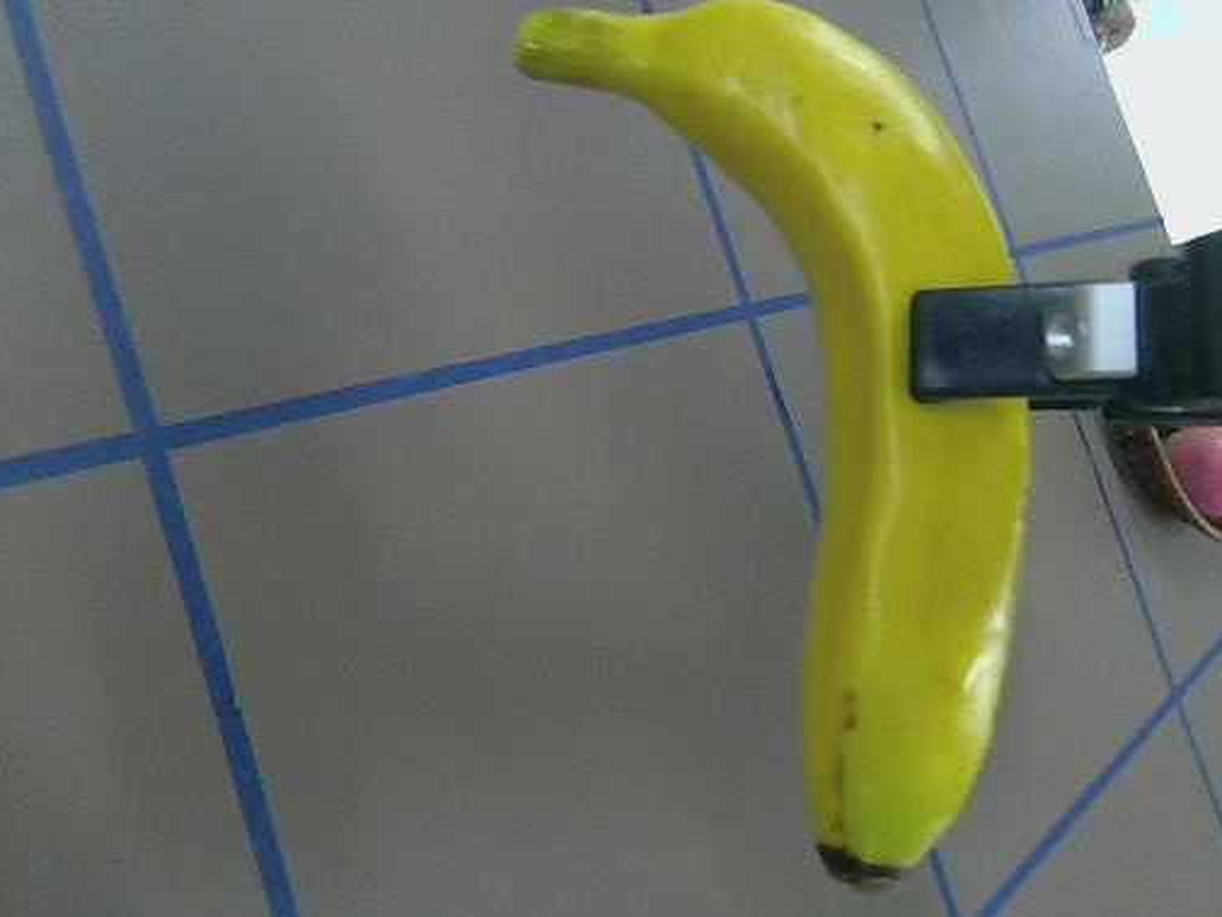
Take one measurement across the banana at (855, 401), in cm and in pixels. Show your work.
True span ≈ 16.5 cm
Endpoints: (703, 3), (986, 742)
Span in pixels = √((986 − 703)² + (742 − 3)²) = 791 px
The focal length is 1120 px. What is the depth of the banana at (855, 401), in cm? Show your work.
Distance = focal length × true span / span in pixels = 1120 × 16.5 / 791 = 23.4 cm
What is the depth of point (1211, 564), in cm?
106.5
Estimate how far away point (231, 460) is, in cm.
44.2
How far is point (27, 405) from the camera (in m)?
0.397
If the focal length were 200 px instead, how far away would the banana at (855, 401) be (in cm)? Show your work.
Distance = focal length × true span / span in pixels = 200 × 16.5 / 791 = 4.2 cm
